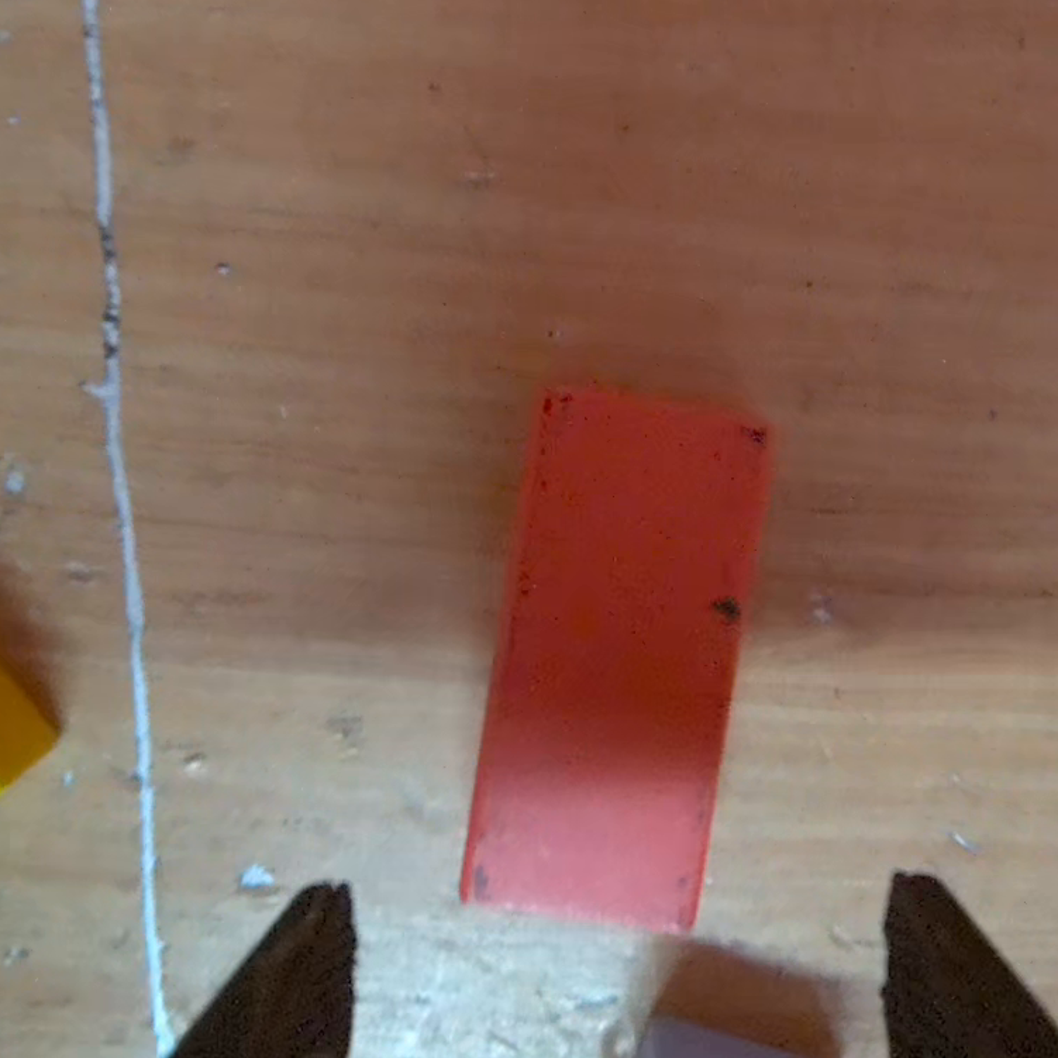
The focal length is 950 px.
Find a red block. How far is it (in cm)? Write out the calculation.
Pixel: (647, 476)
Edge pixels: (576, 917), (659, 402)
Size in the image = sqrt((659 - 576)^2 + (917 - 402)^2) = 522 px
Real size: about 6.0 cm
Depth = focal length * real size / size in the image = 950 * 6.0 / 522 = 10.9 cm
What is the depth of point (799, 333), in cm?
13.0
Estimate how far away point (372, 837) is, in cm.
13.1
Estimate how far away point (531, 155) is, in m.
0.127
